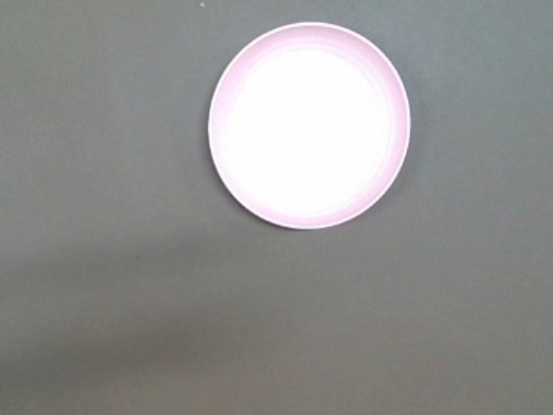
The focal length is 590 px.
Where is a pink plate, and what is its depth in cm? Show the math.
Position in the image: (311, 104)
Endpoints: (308, 23), (308, 228)
Span in the image = 228 - 23 = 205 px
Real span ≈ 19.9 cm
Depth = focal length * real span / span in the image = 590 * 19.9 / 205 = 57.3 cm
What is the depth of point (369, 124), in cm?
58.1
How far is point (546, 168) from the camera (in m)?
0.597
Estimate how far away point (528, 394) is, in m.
0.647
